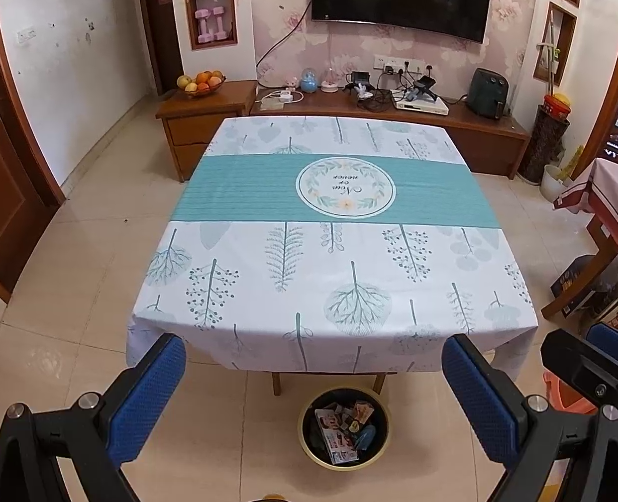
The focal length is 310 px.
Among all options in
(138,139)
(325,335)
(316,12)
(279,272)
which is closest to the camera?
(325,335)

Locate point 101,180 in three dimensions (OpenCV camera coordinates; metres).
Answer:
(-1.459, -0.496, 1.763)

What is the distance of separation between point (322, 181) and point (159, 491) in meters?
1.066

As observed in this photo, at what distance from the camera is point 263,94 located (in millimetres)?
1669

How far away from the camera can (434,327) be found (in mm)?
406

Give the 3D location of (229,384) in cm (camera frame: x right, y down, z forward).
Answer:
(-27.5, 46.0, 96.1)

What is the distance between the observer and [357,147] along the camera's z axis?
0.708 metres

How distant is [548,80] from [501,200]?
3.359 feet

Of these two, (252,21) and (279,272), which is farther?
(252,21)

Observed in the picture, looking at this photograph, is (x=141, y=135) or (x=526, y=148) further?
(x=141, y=135)

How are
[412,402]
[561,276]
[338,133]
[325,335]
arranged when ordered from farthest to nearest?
1. [561,276]
2. [412,402]
3. [338,133]
4. [325,335]

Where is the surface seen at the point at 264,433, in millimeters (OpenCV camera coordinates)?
(-143, 585, 853)

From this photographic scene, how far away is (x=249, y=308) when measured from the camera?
42.9 centimetres

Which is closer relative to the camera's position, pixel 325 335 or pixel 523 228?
pixel 325 335

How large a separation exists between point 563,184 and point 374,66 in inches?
58.50

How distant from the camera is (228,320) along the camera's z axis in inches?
16.34

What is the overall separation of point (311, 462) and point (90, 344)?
100.0cm

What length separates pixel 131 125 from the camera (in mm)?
2322

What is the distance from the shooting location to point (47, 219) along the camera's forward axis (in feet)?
4.996

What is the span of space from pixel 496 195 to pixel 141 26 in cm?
355.4

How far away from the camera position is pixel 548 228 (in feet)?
4.775

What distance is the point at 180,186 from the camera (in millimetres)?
1664

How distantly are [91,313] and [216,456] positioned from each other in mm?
846
